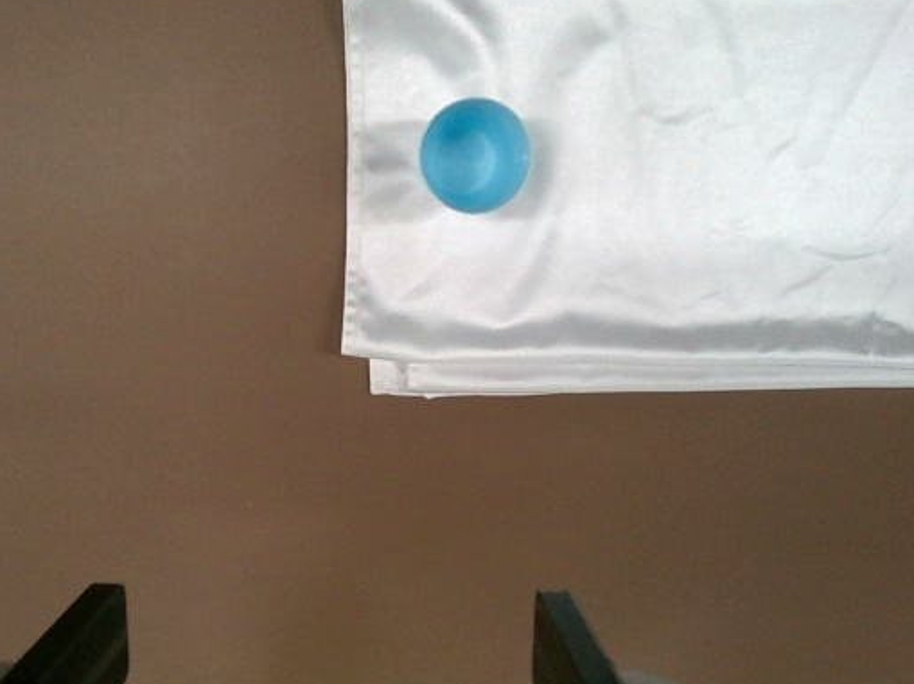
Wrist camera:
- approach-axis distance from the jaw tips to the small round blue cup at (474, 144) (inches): 12.0
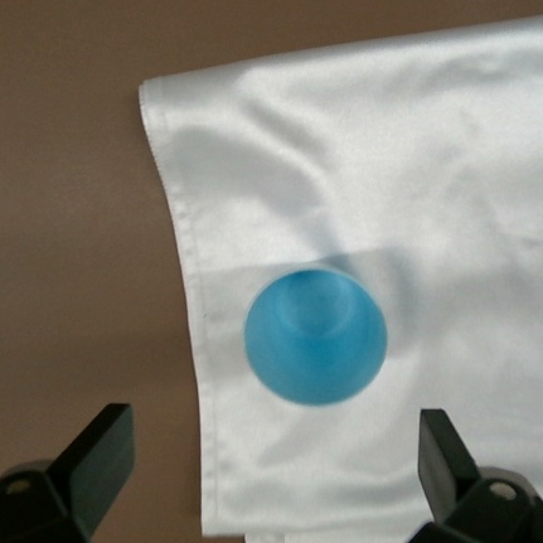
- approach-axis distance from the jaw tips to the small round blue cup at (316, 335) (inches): 6.8
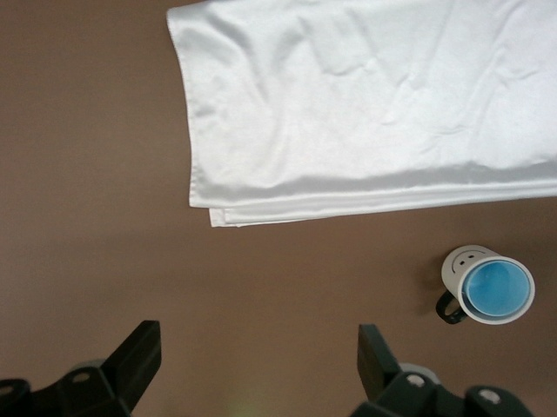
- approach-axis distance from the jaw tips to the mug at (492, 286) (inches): 11.7
